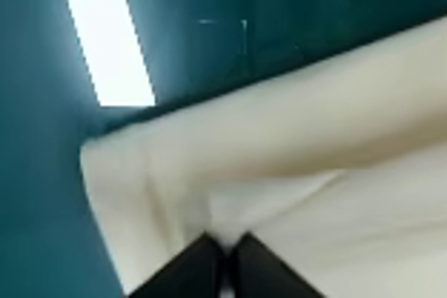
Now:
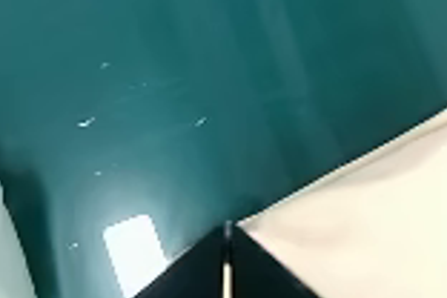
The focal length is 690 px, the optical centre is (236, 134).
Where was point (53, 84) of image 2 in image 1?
out of view
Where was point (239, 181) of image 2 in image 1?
out of view
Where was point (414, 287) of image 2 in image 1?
out of view
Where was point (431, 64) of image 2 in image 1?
out of view
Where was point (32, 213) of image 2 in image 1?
out of view
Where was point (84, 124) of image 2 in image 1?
out of view
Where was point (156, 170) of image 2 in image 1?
out of view
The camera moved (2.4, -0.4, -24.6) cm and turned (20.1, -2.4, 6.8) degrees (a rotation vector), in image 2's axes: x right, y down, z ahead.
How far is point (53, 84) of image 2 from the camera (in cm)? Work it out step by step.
Match in image 1: out of view, so can't triangulate
Depth by eye ≈ 46.8 cm
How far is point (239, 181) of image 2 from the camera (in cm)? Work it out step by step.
Match in image 1: out of view, so can't triangulate
Depth by eye ≈ 45.3 cm
